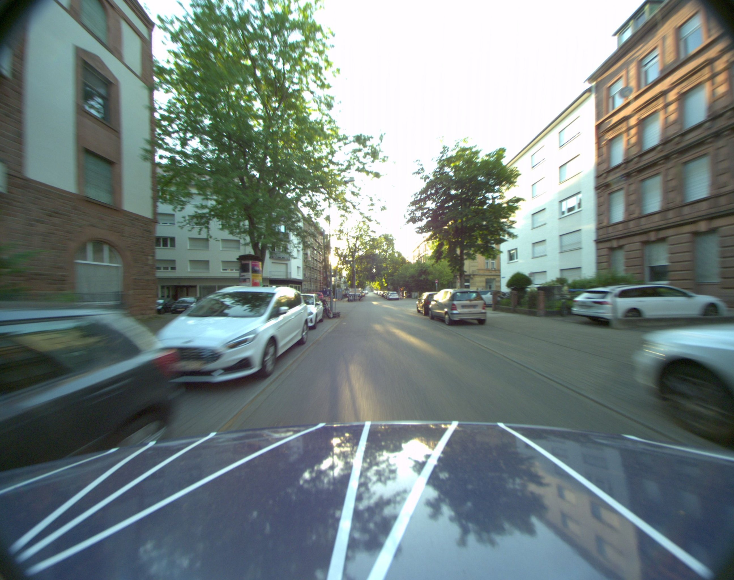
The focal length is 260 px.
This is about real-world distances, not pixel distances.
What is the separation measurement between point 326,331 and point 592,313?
1044cm

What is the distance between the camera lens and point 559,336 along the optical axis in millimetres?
8567

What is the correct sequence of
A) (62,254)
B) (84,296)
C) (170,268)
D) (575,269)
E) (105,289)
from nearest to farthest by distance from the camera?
(62,254) < (84,296) < (105,289) < (575,269) < (170,268)

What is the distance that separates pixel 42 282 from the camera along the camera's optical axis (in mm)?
9087

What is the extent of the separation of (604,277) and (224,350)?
18864 millimetres

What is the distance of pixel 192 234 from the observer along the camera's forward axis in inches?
1234

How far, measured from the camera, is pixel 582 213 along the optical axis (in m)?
18.5

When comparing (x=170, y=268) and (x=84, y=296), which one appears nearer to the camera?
(x=84, y=296)

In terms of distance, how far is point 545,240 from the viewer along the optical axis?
2257cm

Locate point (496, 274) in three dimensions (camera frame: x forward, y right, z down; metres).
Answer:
(45.07, 22.34, -3.13)

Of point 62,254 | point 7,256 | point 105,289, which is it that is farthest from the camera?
point 105,289

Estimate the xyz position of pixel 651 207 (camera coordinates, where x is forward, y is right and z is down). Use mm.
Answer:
(14181, 15588, -4716)

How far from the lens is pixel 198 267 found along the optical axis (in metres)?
31.8

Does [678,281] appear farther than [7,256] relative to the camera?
Yes

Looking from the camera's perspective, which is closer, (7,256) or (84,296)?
(7,256)

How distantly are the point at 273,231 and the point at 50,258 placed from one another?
854 cm

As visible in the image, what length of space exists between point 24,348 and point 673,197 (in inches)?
844

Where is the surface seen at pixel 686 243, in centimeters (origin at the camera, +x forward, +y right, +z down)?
(1242, 1533, -235)

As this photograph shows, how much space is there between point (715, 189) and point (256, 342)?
19404 millimetres

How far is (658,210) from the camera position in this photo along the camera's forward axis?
13833mm

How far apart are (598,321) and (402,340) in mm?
7685

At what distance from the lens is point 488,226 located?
14449 mm

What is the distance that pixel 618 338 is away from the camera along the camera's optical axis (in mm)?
7963
